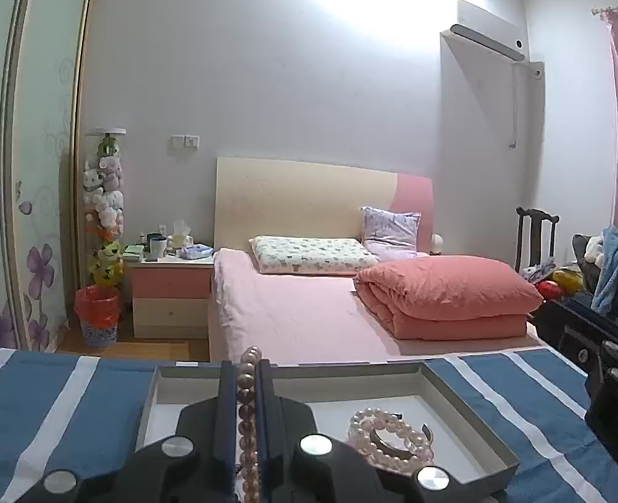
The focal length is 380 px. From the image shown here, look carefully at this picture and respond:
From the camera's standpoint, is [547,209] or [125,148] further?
[547,209]

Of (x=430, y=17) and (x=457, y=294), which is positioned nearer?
(x=457, y=294)

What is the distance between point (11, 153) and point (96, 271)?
0.956m

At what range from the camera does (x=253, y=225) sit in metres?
2.265

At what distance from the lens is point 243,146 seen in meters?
2.231

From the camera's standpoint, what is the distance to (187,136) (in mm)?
2126

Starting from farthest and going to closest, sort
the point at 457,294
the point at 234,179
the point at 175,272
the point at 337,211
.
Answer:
the point at 337,211 → the point at 234,179 → the point at 175,272 → the point at 457,294

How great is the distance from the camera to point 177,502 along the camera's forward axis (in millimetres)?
59

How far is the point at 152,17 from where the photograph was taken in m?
1.896

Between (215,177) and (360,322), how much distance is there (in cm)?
129.5

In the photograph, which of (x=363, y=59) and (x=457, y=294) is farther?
(x=363, y=59)

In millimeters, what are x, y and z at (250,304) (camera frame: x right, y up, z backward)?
(-231, -213, -1499)

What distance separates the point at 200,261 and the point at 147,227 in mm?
477

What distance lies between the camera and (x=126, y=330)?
199.4cm

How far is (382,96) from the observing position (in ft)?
7.885

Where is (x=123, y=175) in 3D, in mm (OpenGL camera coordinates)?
(-1092, 474, -2055)

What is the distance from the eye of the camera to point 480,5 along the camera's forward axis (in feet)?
8.071

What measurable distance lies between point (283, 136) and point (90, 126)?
1192 mm

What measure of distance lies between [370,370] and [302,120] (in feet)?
6.865

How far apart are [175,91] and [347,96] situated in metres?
1.082

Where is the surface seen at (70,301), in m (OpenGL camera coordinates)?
(-1.416, -0.287, -1.929)

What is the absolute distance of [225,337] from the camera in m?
1.293

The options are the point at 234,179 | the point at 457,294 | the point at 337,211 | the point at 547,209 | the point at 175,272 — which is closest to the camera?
the point at 457,294
